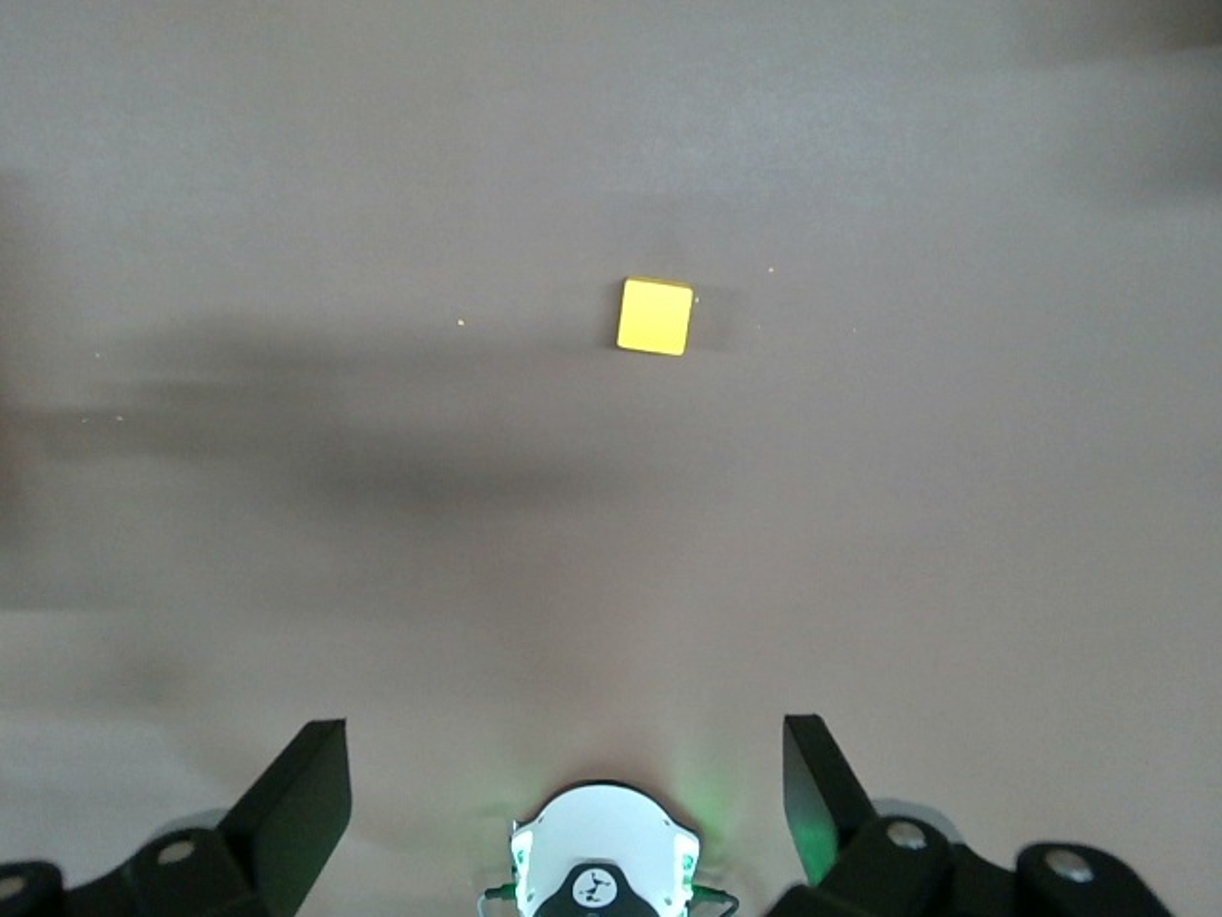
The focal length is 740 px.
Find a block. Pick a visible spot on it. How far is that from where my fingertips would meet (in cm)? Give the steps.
Where the fingertips would meet: at (567, 730), depth ≈ 16.4 cm
Block: at (655, 314), depth ≈ 54.1 cm
Ahead = object depth - fingertip depth = 54.1 - 16.4 = 37.7 cm
Right of the fingertips ≈ 4.0 cm
Down from the fingertips ≈ -16.7 cm
Straight-line distance = √(ahead² + right² + down²) = √(37.7² + 4.0² + (-16.7)²) = 41.4 cm
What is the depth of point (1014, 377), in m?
0.582
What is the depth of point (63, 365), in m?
0.622
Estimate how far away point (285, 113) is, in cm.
55.2
